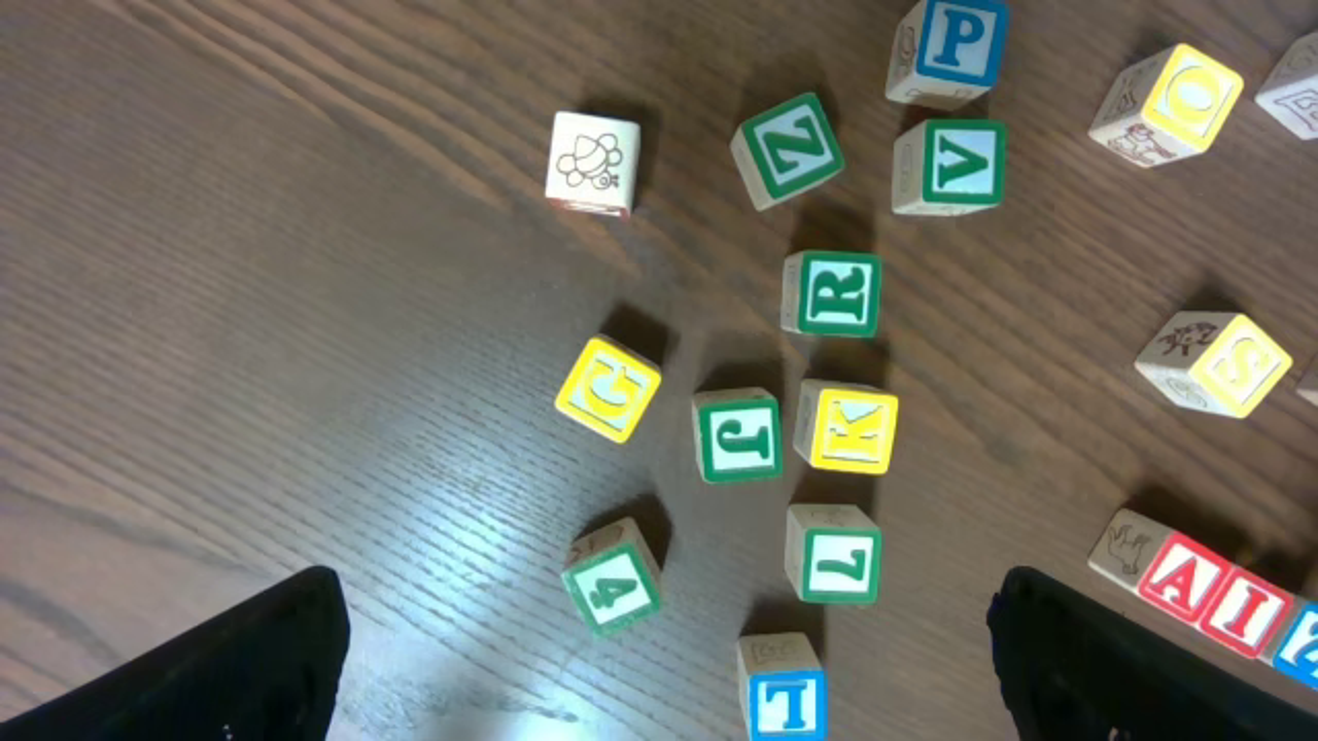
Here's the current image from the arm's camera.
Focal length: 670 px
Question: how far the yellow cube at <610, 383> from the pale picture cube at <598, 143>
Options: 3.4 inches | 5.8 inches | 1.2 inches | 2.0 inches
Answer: 3.4 inches

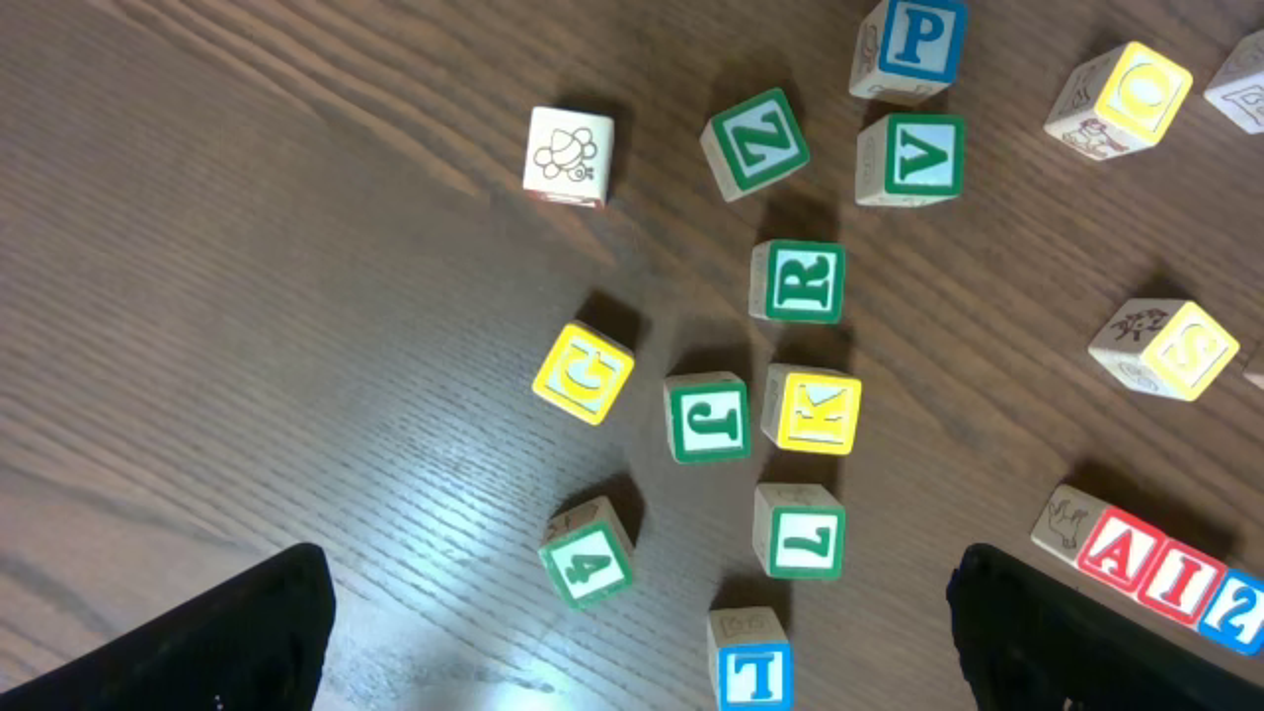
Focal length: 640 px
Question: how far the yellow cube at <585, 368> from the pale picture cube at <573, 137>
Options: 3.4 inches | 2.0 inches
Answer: 3.4 inches

